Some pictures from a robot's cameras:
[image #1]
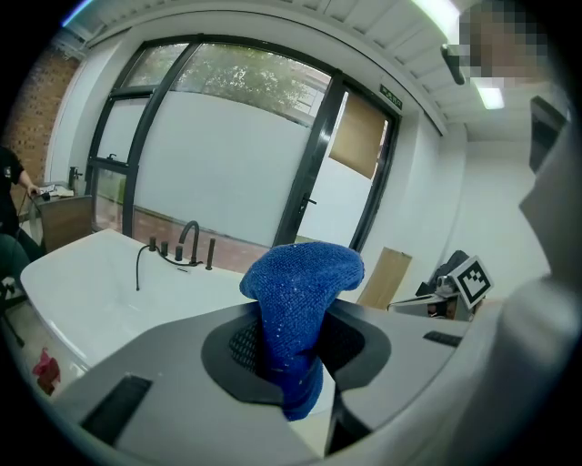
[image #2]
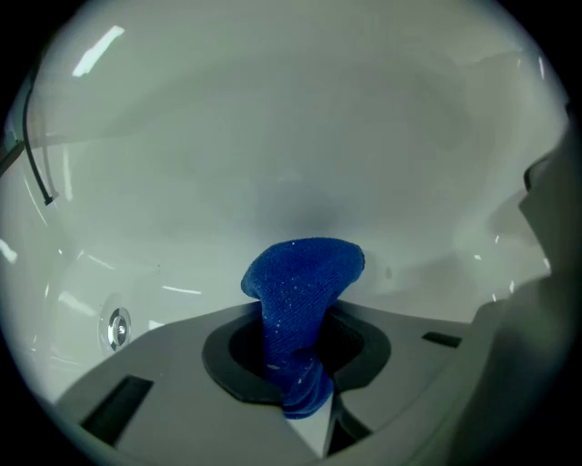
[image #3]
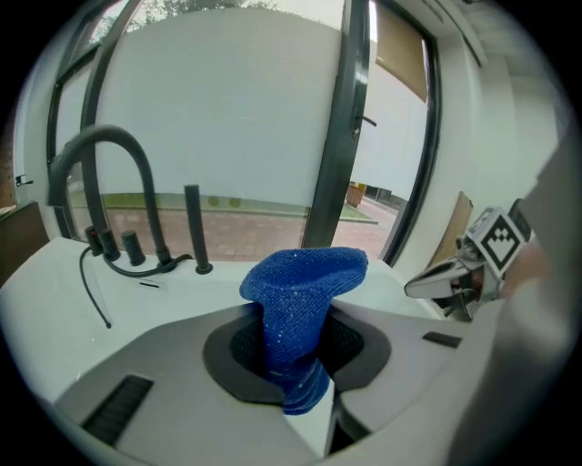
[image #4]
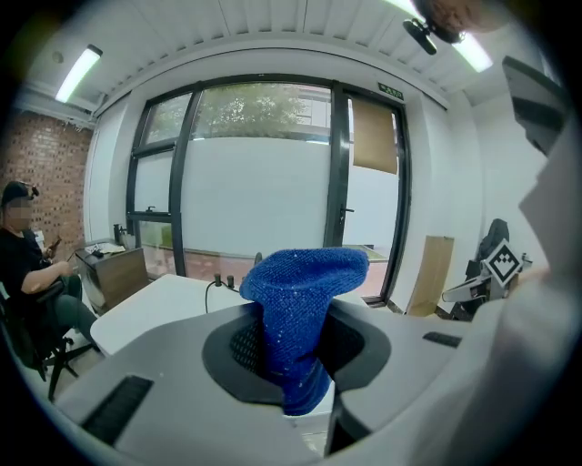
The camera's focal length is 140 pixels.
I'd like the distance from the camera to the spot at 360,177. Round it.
About 1.2 metres.
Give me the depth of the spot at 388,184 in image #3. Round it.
About 0.8 metres.
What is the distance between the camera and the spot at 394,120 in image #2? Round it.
About 0.1 metres.
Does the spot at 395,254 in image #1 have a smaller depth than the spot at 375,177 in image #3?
No.
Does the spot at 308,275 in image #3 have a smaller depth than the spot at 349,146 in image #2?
Yes.
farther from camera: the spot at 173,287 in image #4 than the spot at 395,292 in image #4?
No.
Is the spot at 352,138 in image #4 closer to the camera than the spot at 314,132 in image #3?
No.
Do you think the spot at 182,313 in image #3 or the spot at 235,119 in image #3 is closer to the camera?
The spot at 182,313 in image #3.
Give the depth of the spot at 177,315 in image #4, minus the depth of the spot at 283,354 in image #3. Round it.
0.6 metres.
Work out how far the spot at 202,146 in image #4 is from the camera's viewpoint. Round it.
About 1.1 metres.
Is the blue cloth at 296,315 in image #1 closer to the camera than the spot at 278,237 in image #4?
Yes.
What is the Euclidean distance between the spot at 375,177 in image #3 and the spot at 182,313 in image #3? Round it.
About 1.1 metres.
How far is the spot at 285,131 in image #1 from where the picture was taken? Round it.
About 1.0 metres.
